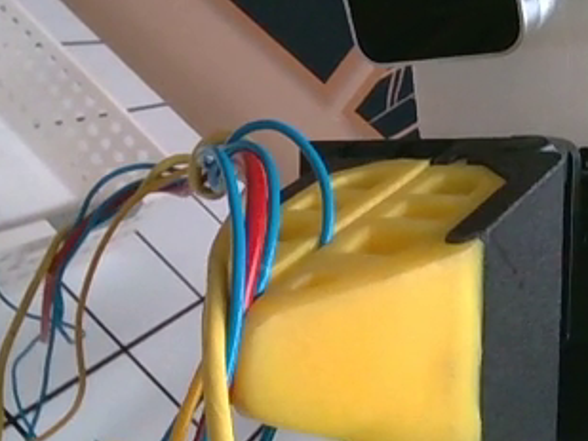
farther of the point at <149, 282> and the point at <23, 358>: The point at <149, 282>.
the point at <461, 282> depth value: 4 inches.
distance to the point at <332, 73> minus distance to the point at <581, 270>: 24 inches.
